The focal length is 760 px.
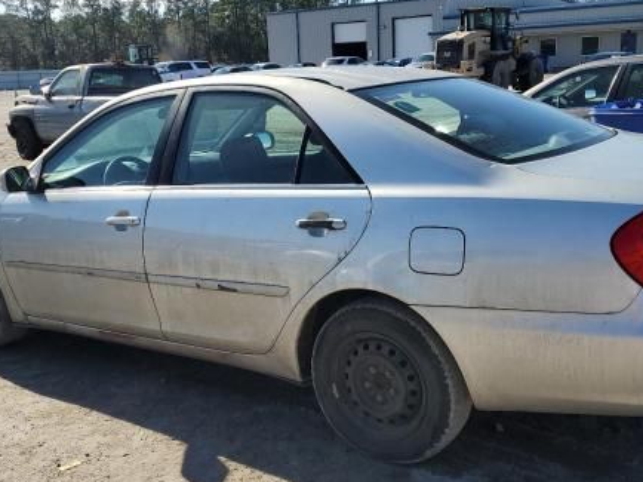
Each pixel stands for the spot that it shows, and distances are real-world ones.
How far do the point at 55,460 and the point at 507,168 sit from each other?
2.37 metres

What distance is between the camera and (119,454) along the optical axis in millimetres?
3488

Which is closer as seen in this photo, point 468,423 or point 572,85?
point 468,423

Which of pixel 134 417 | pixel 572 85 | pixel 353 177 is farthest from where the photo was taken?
pixel 572 85

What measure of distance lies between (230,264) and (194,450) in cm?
87

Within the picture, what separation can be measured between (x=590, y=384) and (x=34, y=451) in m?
2.50

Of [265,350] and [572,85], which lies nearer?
[265,350]

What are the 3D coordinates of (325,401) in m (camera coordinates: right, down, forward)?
(0.02, 0.70, 3.33)

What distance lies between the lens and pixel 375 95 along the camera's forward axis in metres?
3.42

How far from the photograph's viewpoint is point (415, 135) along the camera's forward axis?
3.12 metres

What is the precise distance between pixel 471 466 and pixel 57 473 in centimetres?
180

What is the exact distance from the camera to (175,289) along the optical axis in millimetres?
3641

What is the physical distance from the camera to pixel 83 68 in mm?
13714

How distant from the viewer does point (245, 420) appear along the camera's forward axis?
3714 millimetres

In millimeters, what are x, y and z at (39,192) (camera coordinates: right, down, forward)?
(-1579, -273, 4316)

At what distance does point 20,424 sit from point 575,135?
3.07m

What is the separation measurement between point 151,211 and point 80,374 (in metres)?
1.29

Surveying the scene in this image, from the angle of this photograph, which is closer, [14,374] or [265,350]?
[265,350]

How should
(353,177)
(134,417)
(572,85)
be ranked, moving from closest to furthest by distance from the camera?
(353,177)
(134,417)
(572,85)

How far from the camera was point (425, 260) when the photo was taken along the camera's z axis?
2843 millimetres

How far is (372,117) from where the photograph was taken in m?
3.23

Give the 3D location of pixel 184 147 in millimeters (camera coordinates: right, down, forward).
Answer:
(-676, -461, 3786)

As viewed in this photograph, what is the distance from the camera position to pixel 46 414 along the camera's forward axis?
3.94 metres
